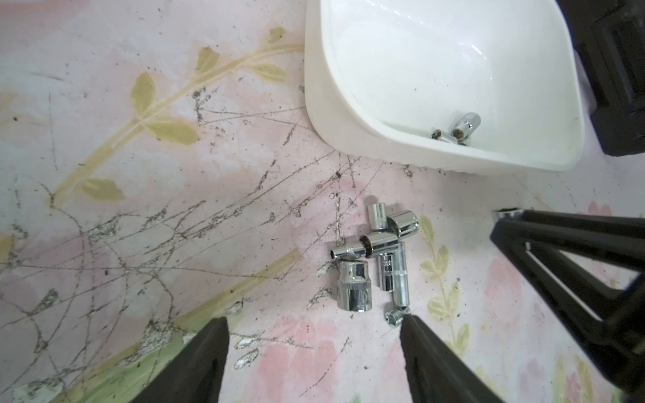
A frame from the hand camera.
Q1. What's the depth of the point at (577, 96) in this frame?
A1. 8.1 inches.

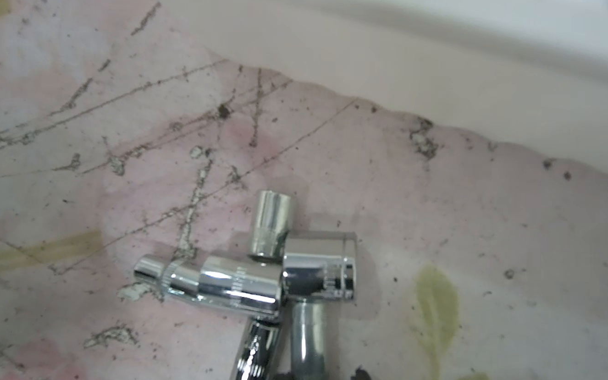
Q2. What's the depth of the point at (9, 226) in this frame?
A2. 5.0 inches.

